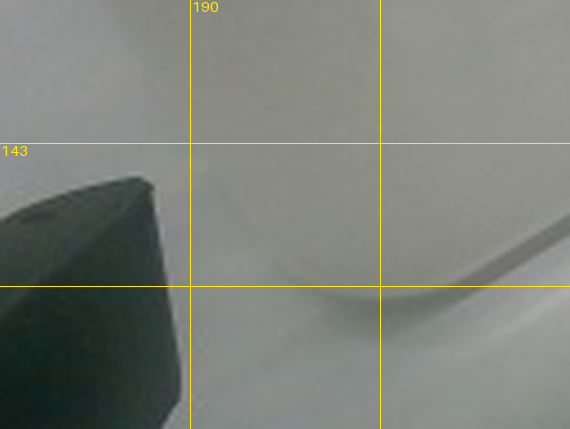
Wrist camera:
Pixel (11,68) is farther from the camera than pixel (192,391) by 7.0 cm.
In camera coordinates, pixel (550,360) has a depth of 13.4 cm.
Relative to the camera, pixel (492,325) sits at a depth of 14.1 cm.
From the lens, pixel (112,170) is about 19.1 cm away.
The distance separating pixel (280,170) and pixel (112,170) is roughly 7.6 cm.
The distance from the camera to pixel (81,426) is 8.7 cm.
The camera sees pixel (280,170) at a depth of 12.0 cm.
